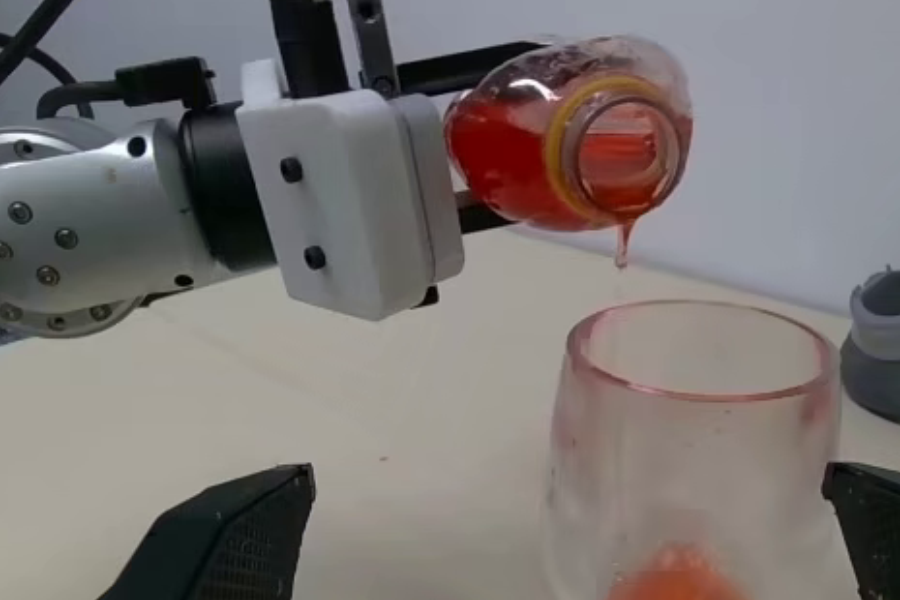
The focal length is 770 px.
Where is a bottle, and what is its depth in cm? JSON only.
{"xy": [573, 136], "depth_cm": 17.9}
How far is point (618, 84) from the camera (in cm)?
17.7
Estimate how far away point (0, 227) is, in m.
0.200
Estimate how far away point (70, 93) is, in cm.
22.7
